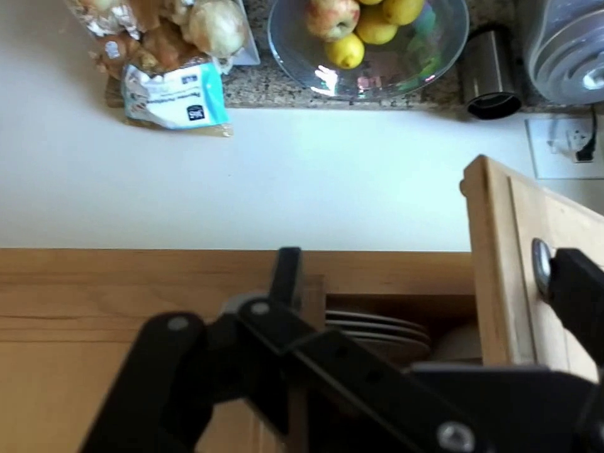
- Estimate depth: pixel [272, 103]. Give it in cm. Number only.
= 85.1
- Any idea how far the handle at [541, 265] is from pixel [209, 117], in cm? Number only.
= 73.3
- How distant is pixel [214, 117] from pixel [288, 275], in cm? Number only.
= 73.0
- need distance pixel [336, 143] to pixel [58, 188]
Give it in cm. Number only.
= 48.5
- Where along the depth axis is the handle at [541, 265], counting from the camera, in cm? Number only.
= 15.9
